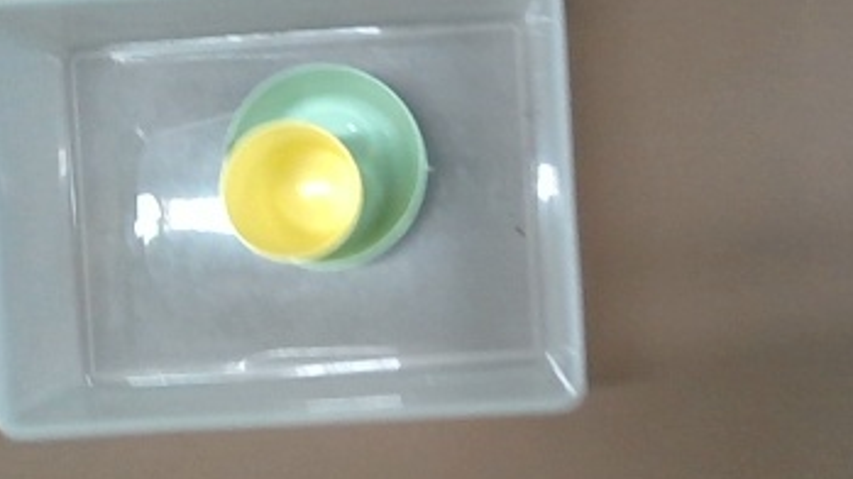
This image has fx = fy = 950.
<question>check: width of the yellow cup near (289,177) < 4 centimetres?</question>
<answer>no</answer>
